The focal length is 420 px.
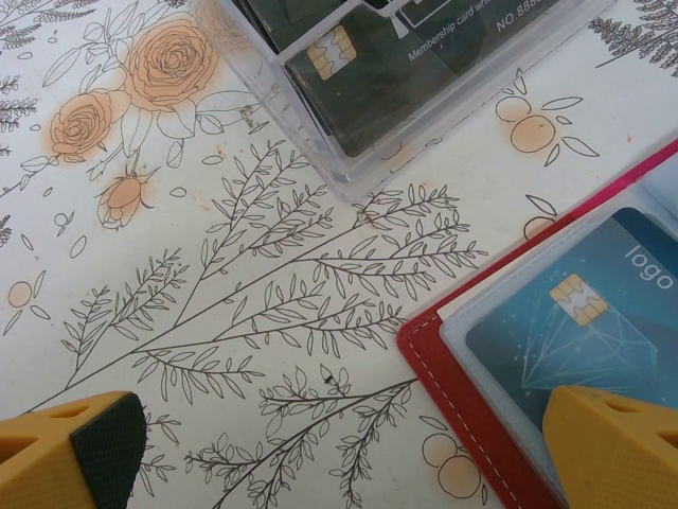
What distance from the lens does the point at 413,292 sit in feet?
0.38

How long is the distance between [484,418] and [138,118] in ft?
0.49

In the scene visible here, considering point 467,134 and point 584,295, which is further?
point 467,134

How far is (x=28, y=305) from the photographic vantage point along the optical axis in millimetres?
140

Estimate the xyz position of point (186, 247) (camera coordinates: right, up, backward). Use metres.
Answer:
(-0.047, 0.002, -0.134)

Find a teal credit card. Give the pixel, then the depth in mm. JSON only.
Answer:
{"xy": [593, 330], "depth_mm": 97}

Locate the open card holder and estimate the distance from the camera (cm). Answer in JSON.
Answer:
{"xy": [456, 398], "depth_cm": 10.6}

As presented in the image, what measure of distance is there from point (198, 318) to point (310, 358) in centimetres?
3.7

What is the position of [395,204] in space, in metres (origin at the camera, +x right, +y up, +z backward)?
(0.018, 0.015, -0.124)

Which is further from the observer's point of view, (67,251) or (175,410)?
(67,251)

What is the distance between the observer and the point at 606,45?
123 mm

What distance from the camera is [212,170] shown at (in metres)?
0.14

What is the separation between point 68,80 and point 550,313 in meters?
0.19

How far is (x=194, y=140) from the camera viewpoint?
14.4 cm

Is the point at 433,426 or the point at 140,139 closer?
the point at 433,426

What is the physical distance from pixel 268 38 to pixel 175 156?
6.3 cm

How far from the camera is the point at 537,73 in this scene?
12.5 cm

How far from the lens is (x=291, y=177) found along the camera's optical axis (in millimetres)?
133

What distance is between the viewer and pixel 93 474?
7.7cm
